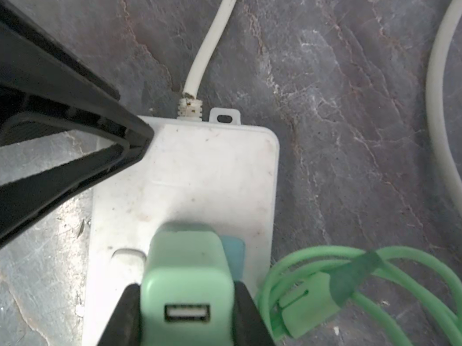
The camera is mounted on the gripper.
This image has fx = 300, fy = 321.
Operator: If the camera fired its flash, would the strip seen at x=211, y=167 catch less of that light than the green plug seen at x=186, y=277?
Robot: yes
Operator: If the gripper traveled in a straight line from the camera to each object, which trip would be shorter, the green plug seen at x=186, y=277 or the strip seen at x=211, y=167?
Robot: the green plug
